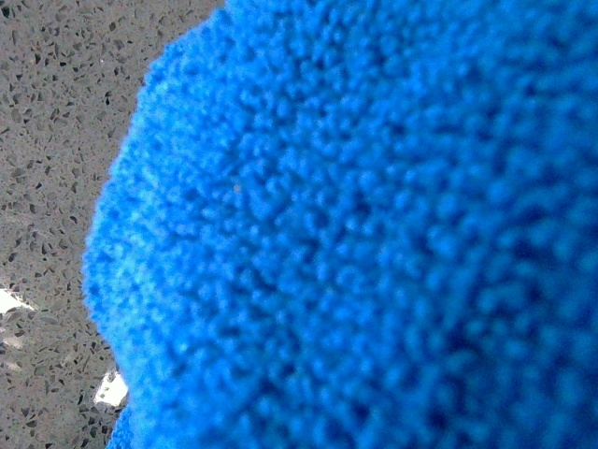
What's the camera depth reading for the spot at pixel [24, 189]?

around 0.12 meters

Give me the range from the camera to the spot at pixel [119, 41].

around 0.12 meters

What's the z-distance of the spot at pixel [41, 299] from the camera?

around 0.12 meters

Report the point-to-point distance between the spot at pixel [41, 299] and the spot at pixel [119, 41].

around 0.09 meters

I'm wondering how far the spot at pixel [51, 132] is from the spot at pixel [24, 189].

around 0.02 meters

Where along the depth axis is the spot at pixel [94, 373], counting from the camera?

around 0.12 meters

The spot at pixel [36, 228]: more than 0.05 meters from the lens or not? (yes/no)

yes

